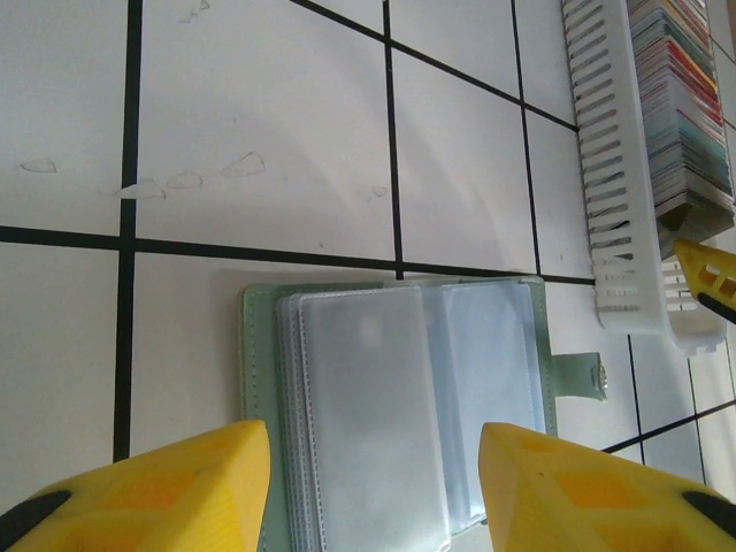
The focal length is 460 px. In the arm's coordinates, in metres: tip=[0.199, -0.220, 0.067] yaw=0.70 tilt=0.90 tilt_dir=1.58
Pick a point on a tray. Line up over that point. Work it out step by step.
Tray: at (615, 171)
Where the gripper would land: (261, 420)
Gap right in the picture: about 0.206 m
Gap up in the picture: about 0.127 m
Picture right, in the arm's axes = (cos(yaw), sin(yaw)) = (cos(0.70), sin(0.70)) = (0.765, 0.644)
Picture up, in the arm's axes = (-sin(yaw), cos(yaw)) = (-0.644, 0.765)
Move = gap right * picture right + gap up * picture up = 0.206 * (0.765, 0.644) + 0.127 * (-0.644, 0.765) = (0.076, 0.230) m
Target = tip + move = (0.199, -0.220) + (0.076, 0.230) = (0.275, 0.010) m
Length of the move = sqrt(0.076^2 + 0.230^2) = 0.242 m
Lined up already (within 0.02 m)? 0.242 >= 0.02, so no
